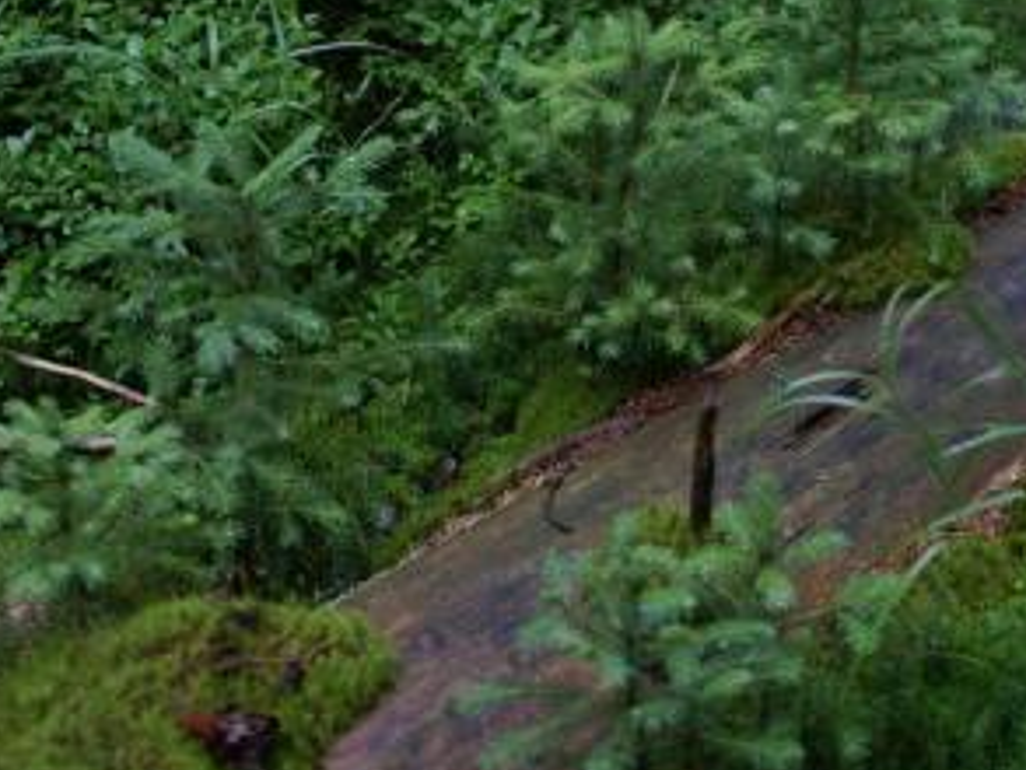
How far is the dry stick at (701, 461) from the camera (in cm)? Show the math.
Edges: (710, 404), (697, 535)
Real span ≈ 26.7 cm
Span in pixels = √((710 − 697)² + (535 − 404)²) = 132 px
Focal length ≈ 1740 px
Depth = focal length × real span ÷ span in pixels = 1740 × 26.7 ÷ 132 = 352.0 cm
